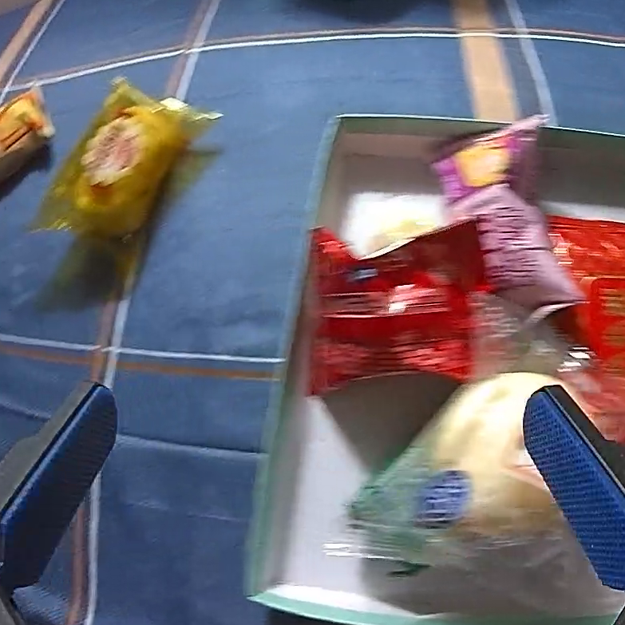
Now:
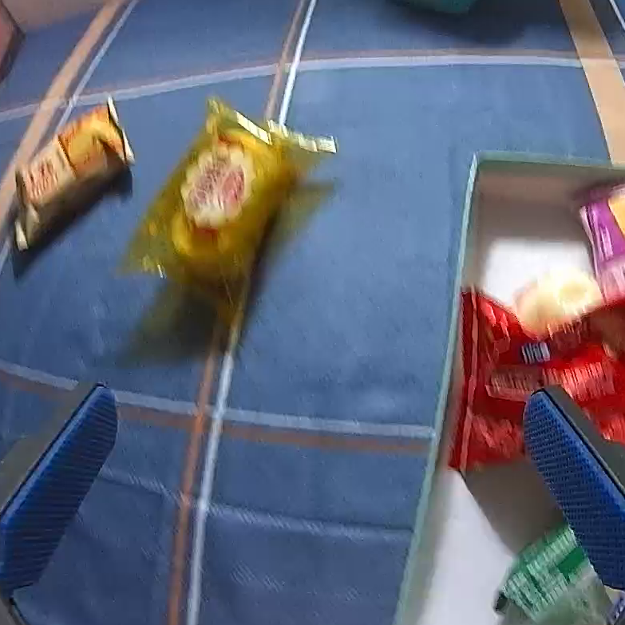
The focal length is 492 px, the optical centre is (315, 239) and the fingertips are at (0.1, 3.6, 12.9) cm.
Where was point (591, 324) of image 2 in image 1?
[420, 254]
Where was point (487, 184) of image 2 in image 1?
[349, 141]
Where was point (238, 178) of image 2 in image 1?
[132, 144]
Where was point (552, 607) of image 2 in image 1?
[403, 523]
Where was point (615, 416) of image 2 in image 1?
[448, 338]
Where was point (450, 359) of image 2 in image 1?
[299, 293]
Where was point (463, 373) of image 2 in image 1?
[316, 307]
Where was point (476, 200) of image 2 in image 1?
[340, 156]
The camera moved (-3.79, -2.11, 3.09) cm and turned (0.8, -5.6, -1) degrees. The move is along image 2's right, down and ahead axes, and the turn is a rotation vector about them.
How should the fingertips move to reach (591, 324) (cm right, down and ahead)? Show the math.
In image 1: (420, 254)
Lens distortion: too large to triangulate
Estimated depth: about 14.6 cm
Right of the camera: about 9.3 cm
Down from the camera: about 2.9 cm
From the fingertips = (right, down, depth) - fingertips = (9.3, 2.9, 14.6) - (0.1, 3.6, 12.9) = (9.2, -0.7, 1.7) cm
Is that point where the fingertips would close? no
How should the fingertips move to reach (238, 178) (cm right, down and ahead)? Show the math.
In image 1: (132, 144)
Lens distortion: too large to triangulate
Estimated depth: about 22.7 cm
Right of the camera = (x - centre x) * depth / focal length = (238 - 315) * 22.7 / 492 = -3.6 cm
Down from the camera = (y - centre y) * depth / focal length = (178 - 239) * 22.7 / 492 = -2.8 cm
From the fingertips = (right, down, depth) - fingertips = (-3.6, -2.8, 22.7) - (0.1, 3.6, 12.9) = (-3.7, -6.4, 9.8) cm
Is that point where the fingertips would close? no
